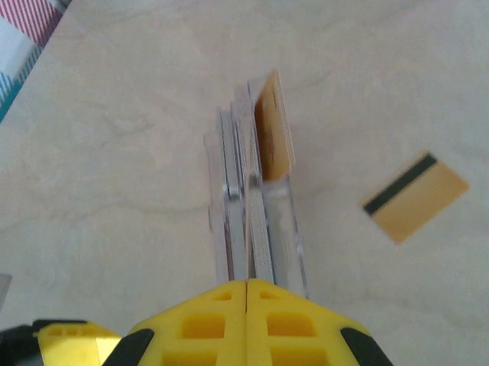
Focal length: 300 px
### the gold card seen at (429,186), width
Roughly 4.9 centimetres

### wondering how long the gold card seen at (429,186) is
Roughly 8.5 centimetres

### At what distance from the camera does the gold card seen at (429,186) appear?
Roughly 28.5 centimetres

